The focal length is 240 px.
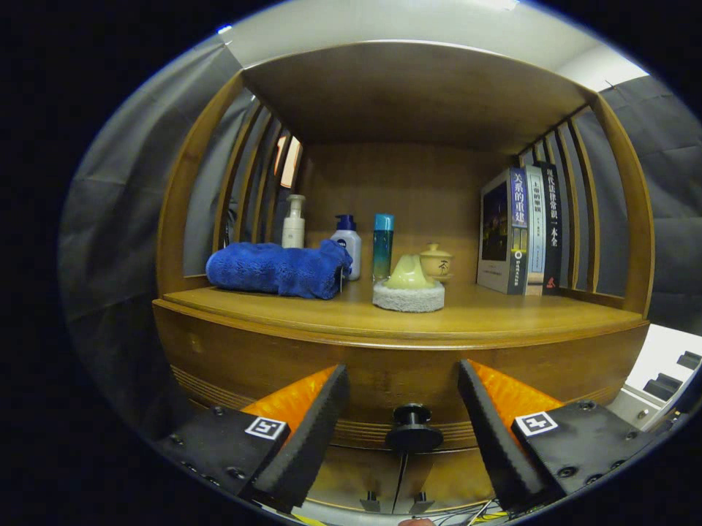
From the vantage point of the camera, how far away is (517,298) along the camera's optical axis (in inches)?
11.58

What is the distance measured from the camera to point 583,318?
15.5 centimetres

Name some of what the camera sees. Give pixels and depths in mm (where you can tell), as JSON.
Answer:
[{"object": "folded blue towel", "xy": [276, 269], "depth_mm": 267}, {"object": "countertop", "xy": [485, 317], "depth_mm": 201}, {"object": "white pump bottle", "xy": [292, 221], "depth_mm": 489}, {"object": "dark round knob", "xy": [412, 427]}, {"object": "teal spray bottle", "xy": [382, 245], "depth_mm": 465}, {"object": "blue-capped white bottle", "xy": [346, 245]}]

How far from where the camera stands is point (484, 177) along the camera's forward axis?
49.6 centimetres

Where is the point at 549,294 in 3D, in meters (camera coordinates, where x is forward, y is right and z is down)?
(0.309, 0.342, 0.061)

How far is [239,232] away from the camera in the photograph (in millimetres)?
373

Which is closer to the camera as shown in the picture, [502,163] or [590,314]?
[590,314]

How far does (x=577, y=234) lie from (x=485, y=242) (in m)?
0.213

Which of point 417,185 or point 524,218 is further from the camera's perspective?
point 417,185

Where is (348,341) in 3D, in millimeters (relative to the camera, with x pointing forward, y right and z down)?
(167, -4, 65)

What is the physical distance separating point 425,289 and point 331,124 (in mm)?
479

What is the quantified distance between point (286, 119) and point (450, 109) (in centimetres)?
34.9

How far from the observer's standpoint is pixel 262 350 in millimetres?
179

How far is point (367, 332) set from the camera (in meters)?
0.172

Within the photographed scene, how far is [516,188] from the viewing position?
319mm

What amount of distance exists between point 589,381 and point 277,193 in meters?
0.629

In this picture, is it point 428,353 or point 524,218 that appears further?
point 524,218

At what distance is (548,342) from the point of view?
0.135 metres
